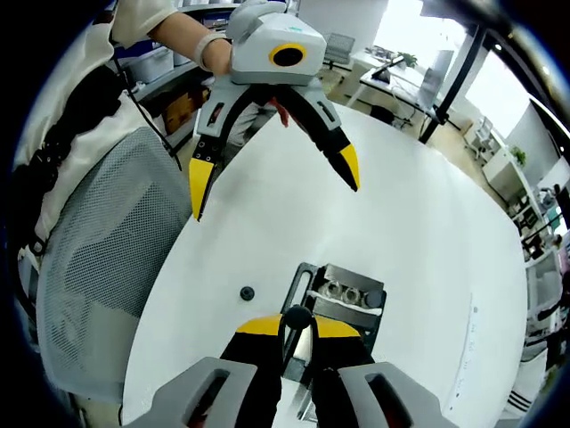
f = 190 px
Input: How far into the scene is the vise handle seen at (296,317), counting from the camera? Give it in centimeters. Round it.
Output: Approximately 12 cm.
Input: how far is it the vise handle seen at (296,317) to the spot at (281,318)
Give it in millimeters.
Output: Approximately 16 mm.
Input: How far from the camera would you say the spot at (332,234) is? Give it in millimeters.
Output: Approximately 283 mm.
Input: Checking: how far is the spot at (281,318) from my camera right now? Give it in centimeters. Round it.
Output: Approximately 10 cm.
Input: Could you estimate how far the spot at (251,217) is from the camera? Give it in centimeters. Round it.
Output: Approximately 28 cm.
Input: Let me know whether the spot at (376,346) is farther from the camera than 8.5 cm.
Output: Yes.
